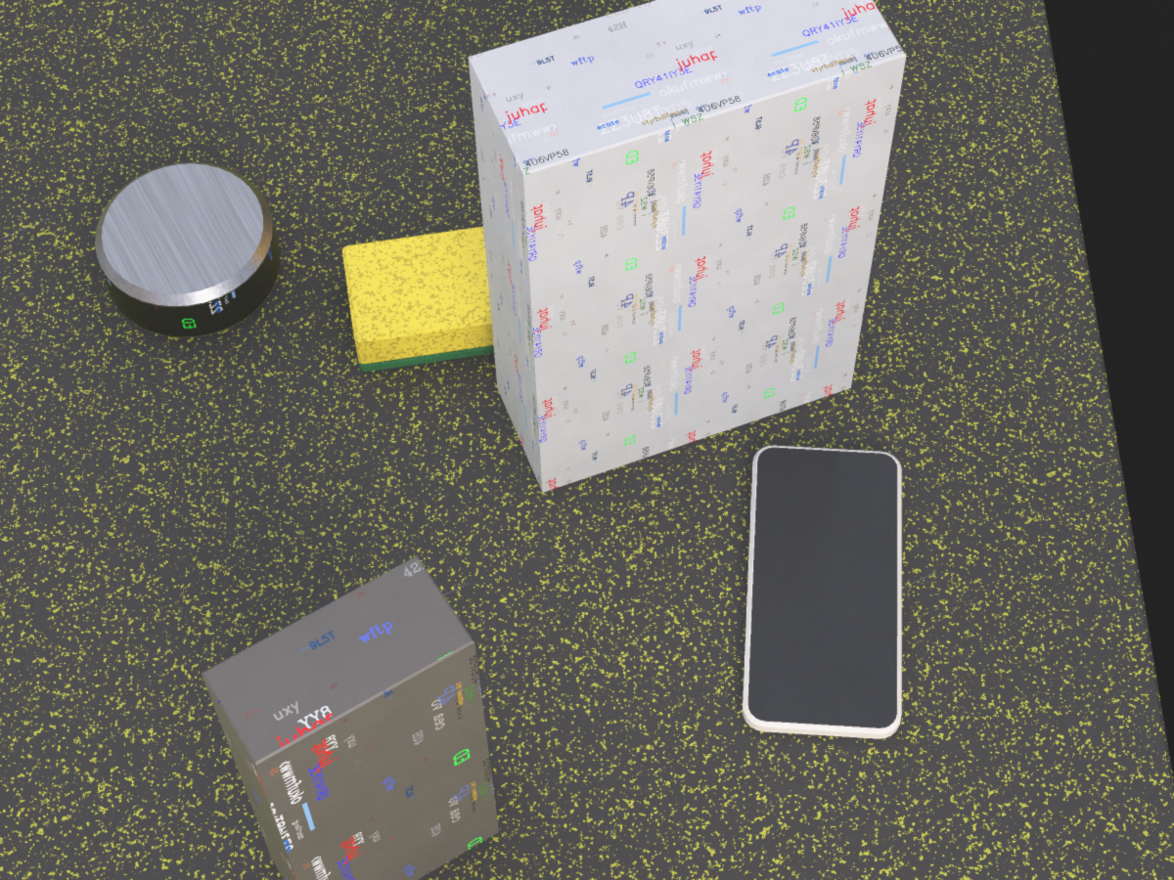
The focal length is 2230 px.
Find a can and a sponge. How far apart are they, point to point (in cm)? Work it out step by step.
Can: pixel (188, 249), depth: about 105.9 cm
Sponge: pixel (419, 299), depth: about 105.1 cm
Offset in the image plane: about 11.3 cm
Depth offset = 105.9 - 105.1 = 0.8 cm
Total distance = sqrt(offset in the image plane^2 + depth offset^2) = sqrt(11.3^2 + 0.8^2) = 11.3 cm
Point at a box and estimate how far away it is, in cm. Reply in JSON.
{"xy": [363, 734], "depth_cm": 79.3}
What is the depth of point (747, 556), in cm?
101.0
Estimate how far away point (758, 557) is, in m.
1.001
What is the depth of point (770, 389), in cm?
102.7
